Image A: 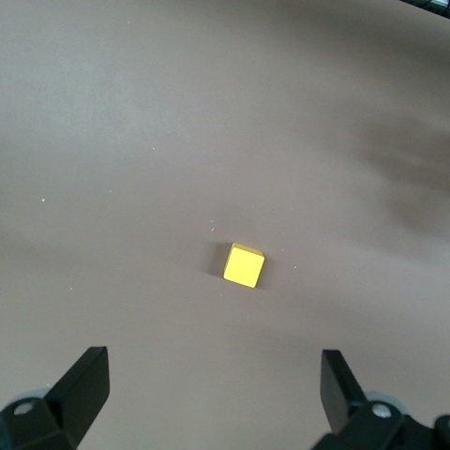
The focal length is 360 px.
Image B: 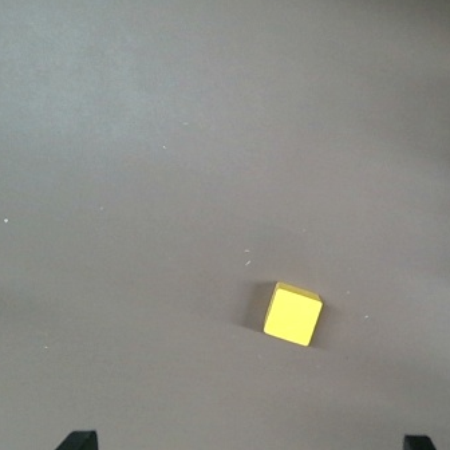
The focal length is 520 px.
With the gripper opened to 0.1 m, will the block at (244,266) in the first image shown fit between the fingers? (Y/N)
Y
